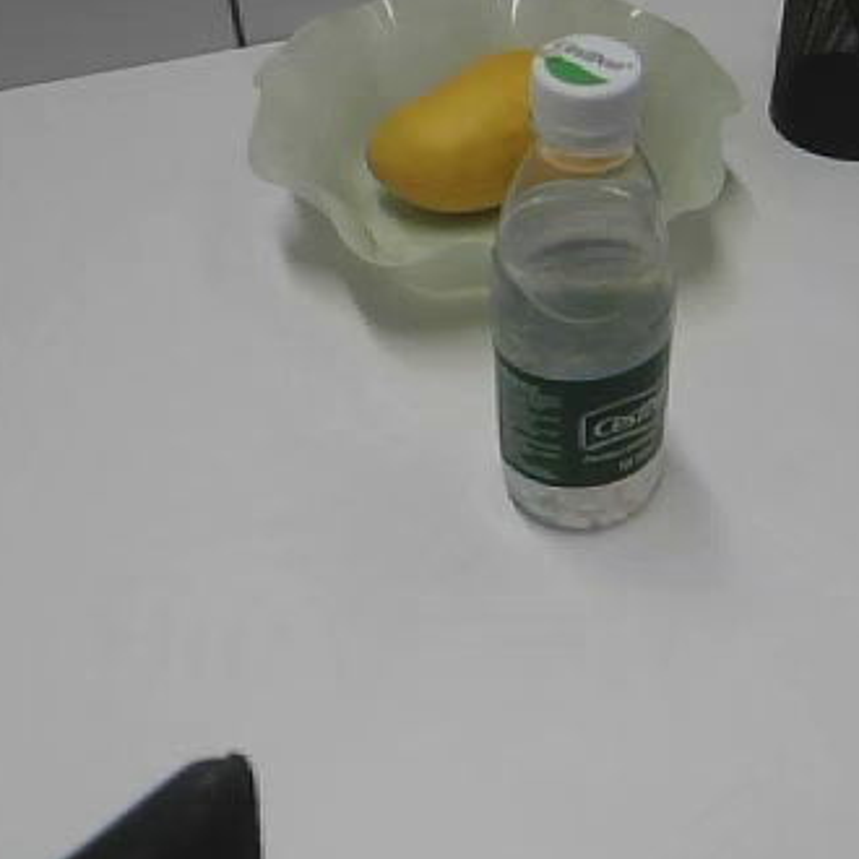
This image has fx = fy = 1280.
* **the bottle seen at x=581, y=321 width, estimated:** 53 millimetres.
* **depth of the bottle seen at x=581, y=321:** 378 millimetres.
